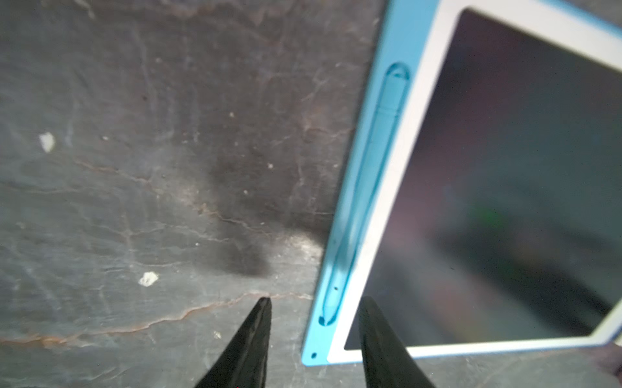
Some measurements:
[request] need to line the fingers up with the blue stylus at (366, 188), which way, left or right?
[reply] right
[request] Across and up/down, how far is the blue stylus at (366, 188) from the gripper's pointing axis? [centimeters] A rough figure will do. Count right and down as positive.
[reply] (+2, -5)
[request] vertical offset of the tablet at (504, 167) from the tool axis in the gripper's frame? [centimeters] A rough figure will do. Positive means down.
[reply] -5
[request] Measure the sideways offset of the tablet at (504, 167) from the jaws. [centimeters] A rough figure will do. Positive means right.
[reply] +9
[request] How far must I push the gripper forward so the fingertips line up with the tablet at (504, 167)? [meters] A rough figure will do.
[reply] 0.03
